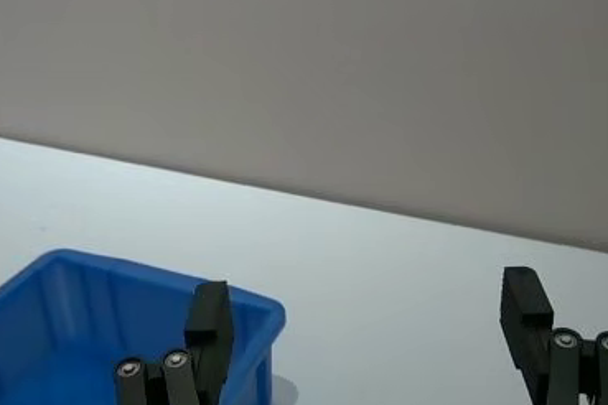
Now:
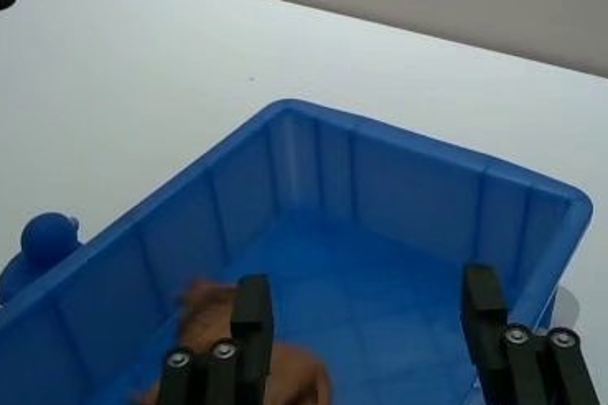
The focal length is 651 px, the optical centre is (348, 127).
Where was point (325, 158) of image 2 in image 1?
[91, 296]
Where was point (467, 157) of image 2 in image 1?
[198, 285]
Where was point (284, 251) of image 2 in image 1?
[56, 380]
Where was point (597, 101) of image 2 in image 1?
[333, 226]
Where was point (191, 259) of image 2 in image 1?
out of view
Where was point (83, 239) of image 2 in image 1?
out of view
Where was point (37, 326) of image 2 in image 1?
out of view
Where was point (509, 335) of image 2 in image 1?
on the gripper
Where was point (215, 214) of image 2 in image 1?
out of view
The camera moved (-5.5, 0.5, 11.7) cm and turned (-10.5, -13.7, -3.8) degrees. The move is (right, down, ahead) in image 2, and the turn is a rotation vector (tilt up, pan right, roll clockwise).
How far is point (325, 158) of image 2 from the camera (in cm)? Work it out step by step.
Same point in image 1: (91, 296)
Lens distortion: small
Without the rotation = (91, 296) rotated by (10.5, 13.7, 3.8) degrees = (257, 155)
Shift in x = 257 - 325 = -68 px
Pixels from centre = 257 - 348 = -91 px
Depth = (focal length * move right - pixels from centre * move ahead) / shift = (651 * (-5.5) - (-91) * 11.7) / (-68) = (-3580.5 - (-1064.7)) / (-68) = -2515.8 / (-68) = 37.0 cm
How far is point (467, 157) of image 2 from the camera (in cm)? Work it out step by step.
Same point in image 1: (198, 285)
Lens distortion: small
Without the rotation = (198, 285) rotated by (10.5, 13.7, 3.8) degrees = (353, 155)
Shift in x = 353 - 467 = -114 px
Pixels from centre = 353 - 348 = 5 px
Depth = (focal length * move right - pixels from centre * move ahead) / shift = (651 * (-5.5) - 5 * 11.7) / (-114) = (-3580.5 - 58.5) / (-114) = -3639 / (-114) = 31.9 cm
